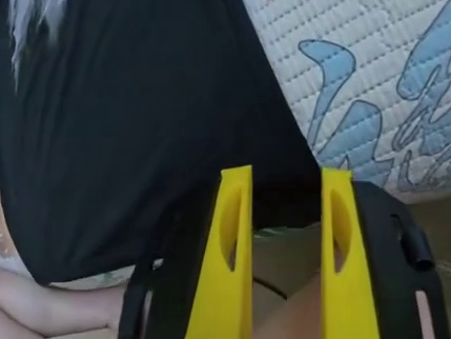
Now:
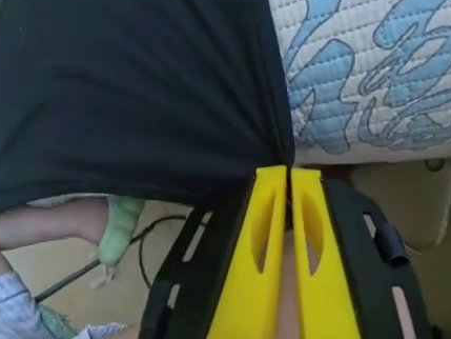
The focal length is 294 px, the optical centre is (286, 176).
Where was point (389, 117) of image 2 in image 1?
[428, 165]
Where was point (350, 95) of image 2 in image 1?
[384, 153]
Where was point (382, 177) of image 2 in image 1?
[425, 204]
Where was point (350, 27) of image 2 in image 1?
[371, 85]
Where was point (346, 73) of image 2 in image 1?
[376, 132]
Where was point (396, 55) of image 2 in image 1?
[424, 103]
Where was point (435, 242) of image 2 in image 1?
out of view
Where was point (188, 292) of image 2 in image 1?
on the gripper
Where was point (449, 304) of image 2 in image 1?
out of view
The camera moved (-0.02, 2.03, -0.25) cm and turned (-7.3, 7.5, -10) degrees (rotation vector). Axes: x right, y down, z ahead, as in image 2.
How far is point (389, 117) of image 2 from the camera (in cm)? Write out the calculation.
Same point in image 1: (428, 165)
Lens distortion: too large to triangulate
Estimated depth ≈ 16.2 cm
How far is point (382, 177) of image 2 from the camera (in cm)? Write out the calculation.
Same point in image 1: (425, 204)
Lens distortion: too large to triangulate
Estimated depth ≈ 54.7 cm
